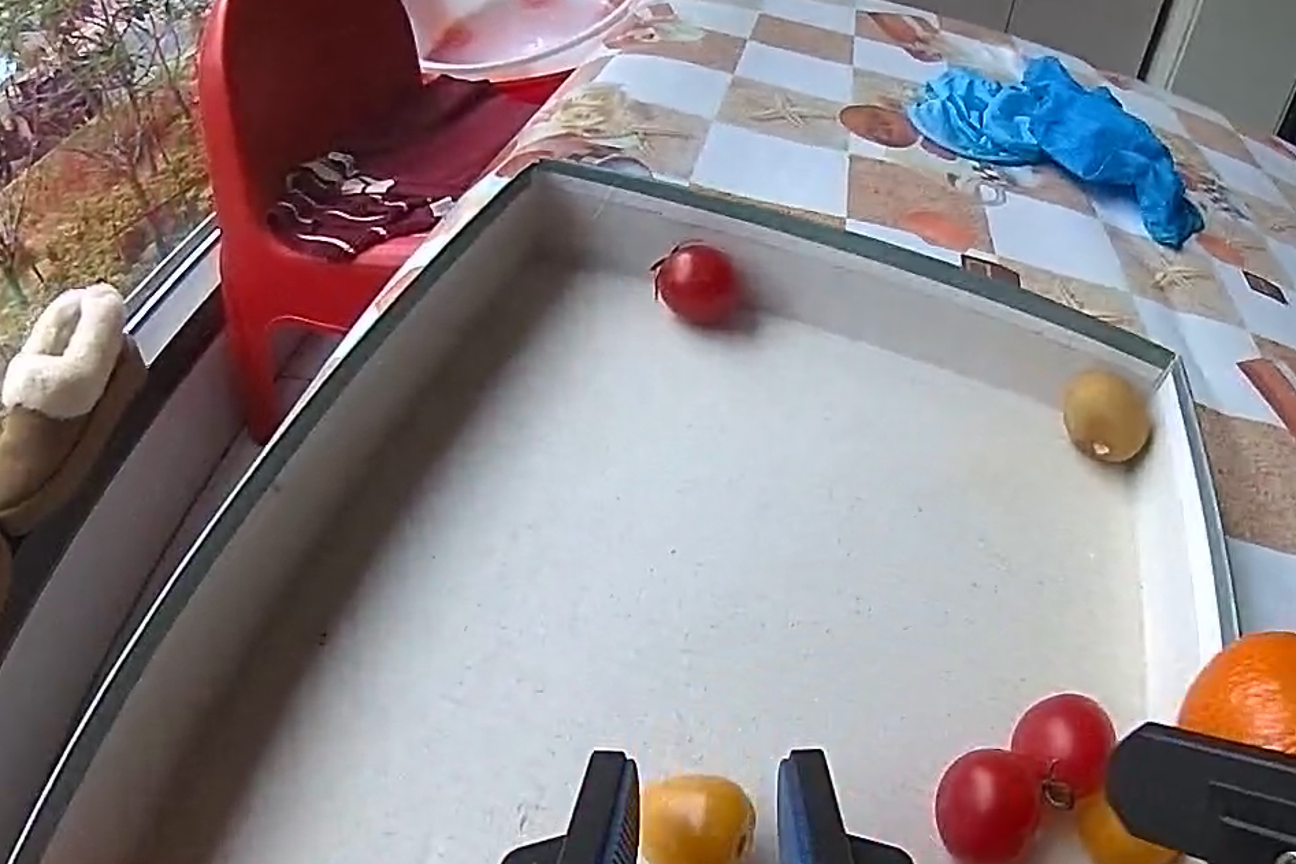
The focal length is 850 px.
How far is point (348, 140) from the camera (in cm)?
77.8
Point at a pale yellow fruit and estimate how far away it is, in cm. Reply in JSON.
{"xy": [1105, 412], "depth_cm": 22.6}
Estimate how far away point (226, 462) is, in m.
0.892
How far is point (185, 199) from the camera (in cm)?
111.3
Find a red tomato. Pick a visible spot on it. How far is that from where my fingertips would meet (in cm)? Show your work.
Where the fingertips would meet: pixel (710, 780), depth ≈ 13.1 cm
Red tomato: pixel (701, 282), depth ≈ 23.5 cm
Ahead = object depth - fingertip depth = 23.5 - 13.1 = 10.4 cm
Right of the fingertips ≈ -0.3 cm
Down from the fingertips ≈ -11.5 cm
Straight-line distance = √(ahead² + right² + down²) = √(10.4² + (-0.3)² + (-11.5)²) = 15.5 cm
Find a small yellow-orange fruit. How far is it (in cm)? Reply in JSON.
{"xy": [698, 830], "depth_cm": 13.7}
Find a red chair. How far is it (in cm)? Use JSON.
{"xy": [308, 145], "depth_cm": 72.4}
